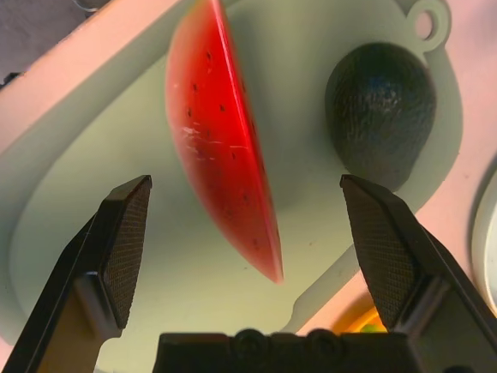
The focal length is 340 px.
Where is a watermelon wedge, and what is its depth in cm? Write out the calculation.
Pixel: (210, 120)
Opposite edges: (184, 17), (246, 259)
Size in the image = sqrt((246 - 184)**2 + (259 - 17)**2) = 250 px
Physical size ~ 11.7 cm
Depth = focal length * physical size / size in the image = 340 * 11.7 / 250 = 15.9 cm
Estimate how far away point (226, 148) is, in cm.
15.0
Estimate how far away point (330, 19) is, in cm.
20.3
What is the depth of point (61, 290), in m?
0.072
